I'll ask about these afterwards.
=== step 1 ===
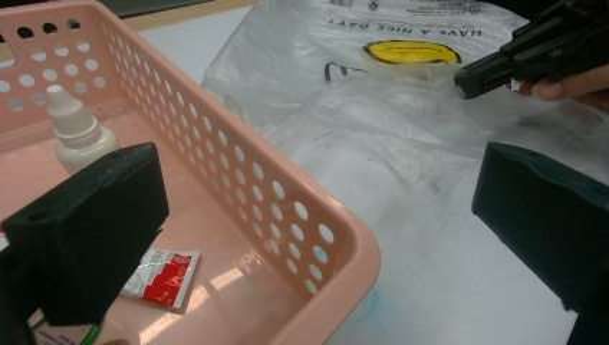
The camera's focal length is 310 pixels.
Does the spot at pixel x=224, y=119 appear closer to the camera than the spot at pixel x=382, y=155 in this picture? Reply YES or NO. YES.
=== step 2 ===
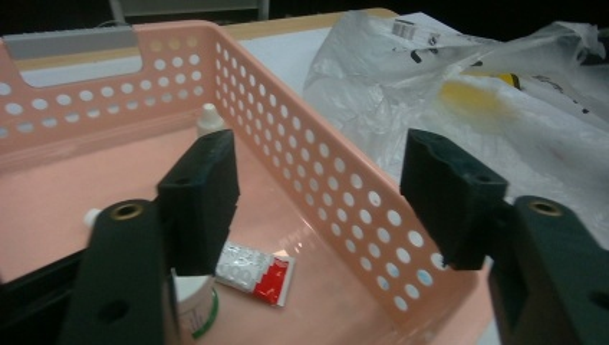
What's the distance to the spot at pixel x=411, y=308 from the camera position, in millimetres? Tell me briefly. Roughly 175 mm from the viewpoint.
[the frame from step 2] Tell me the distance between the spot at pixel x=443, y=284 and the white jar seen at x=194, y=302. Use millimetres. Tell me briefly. 121 mm
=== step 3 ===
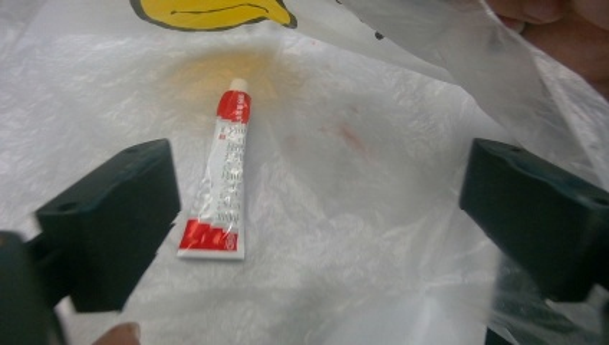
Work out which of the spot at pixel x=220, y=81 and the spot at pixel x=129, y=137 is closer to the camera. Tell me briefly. Looks like the spot at pixel x=129, y=137.
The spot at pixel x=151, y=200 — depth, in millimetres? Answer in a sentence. The camera is 75 mm from the spot at pixel x=151, y=200.
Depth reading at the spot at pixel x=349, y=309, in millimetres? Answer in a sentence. The camera is 154 mm from the spot at pixel x=349, y=309.
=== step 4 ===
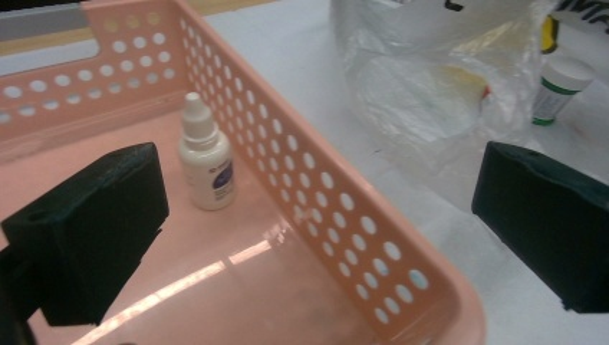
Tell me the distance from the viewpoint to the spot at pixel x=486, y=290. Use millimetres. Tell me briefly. Maybe 192 mm.
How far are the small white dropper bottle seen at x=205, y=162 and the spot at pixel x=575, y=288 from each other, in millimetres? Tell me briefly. Roughly 164 mm in a straight line.
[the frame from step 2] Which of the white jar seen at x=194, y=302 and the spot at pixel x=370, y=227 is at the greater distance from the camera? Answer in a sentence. The spot at pixel x=370, y=227 is the farther one.
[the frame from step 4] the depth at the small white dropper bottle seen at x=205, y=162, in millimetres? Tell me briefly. 178 mm, roughly.
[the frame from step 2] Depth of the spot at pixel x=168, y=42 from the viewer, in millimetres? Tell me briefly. Estimated at 256 mm.
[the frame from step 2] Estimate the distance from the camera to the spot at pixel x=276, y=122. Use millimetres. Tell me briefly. Depth: 230 mm.
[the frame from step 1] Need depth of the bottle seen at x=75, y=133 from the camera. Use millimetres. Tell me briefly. About 161 mm from the camera.
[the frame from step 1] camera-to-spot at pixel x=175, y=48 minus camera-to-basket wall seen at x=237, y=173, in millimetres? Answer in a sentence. That's about 196 mm.
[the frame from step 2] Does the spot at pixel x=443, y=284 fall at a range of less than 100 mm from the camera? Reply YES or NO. NO.
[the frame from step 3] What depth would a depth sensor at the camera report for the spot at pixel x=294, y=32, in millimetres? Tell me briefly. Roughly 308 mm.
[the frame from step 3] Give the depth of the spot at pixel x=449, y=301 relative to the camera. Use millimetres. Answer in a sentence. The depth is 163 mm.
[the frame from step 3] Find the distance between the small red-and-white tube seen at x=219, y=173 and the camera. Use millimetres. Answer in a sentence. The small red-and-white tube seen at x=219, y=173 sits about 183 mm away.
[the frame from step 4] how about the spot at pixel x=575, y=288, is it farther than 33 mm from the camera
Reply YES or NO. YES.
